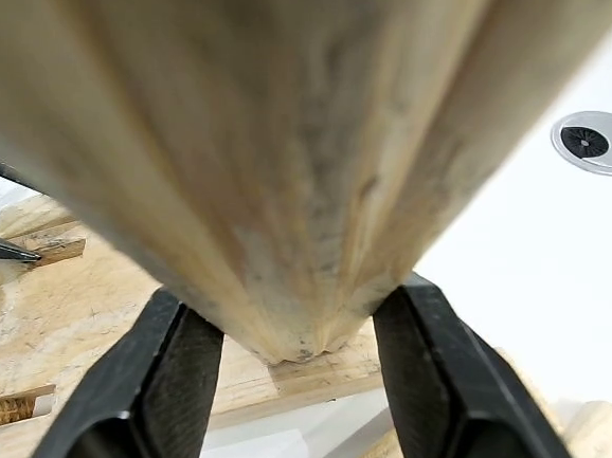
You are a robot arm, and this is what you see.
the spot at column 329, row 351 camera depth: 0.12 m
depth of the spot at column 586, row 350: 0.14 m
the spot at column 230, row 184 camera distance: 0.04 m
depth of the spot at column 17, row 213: 0.23 m
